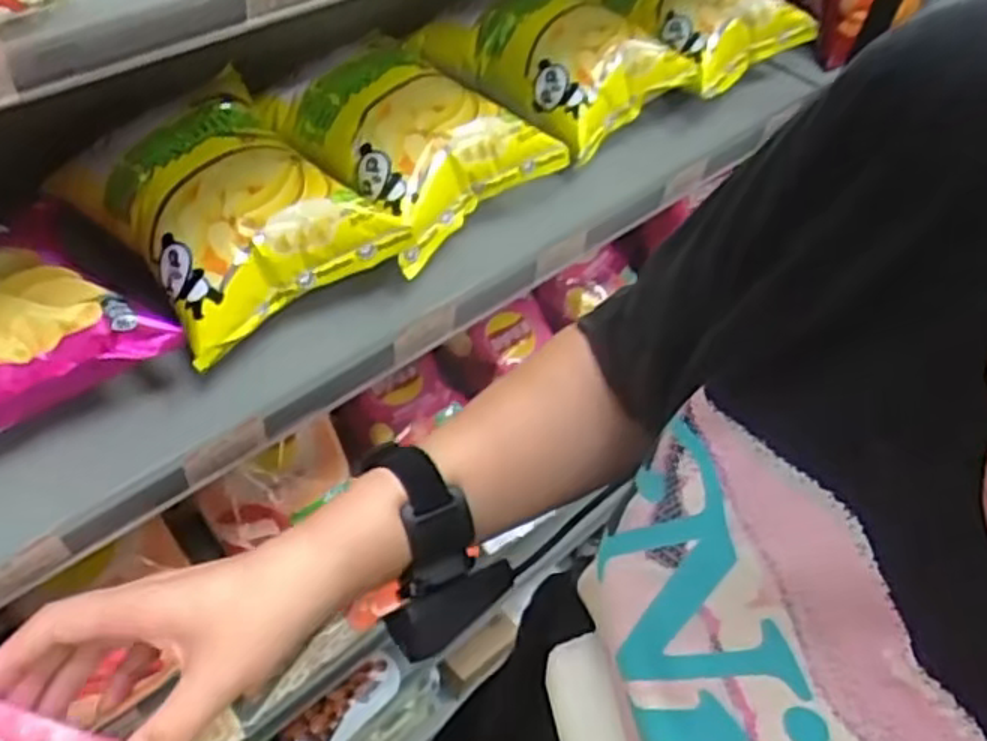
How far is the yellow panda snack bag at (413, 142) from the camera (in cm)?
66.0
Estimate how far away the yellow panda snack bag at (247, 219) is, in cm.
58.2
